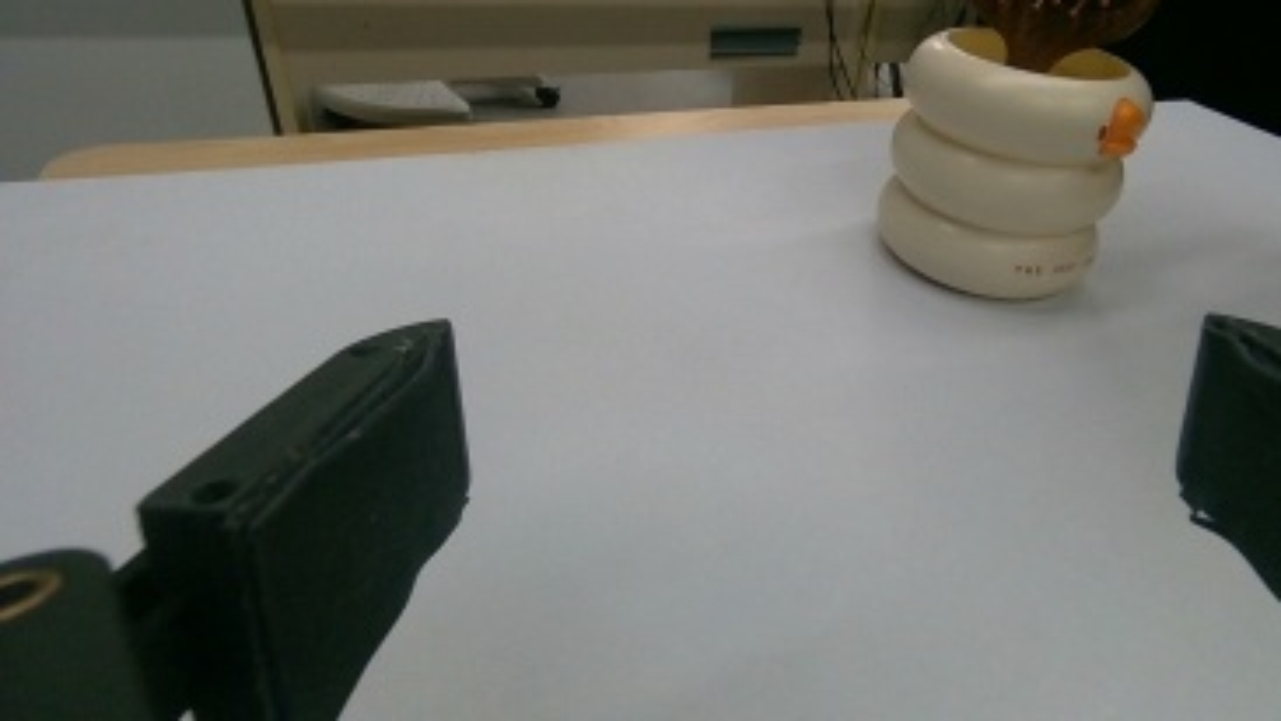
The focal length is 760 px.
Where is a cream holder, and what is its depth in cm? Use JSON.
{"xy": [1013, 138], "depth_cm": 29.3}
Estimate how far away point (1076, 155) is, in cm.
29.4
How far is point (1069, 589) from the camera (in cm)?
21.0
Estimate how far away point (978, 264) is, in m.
0.324
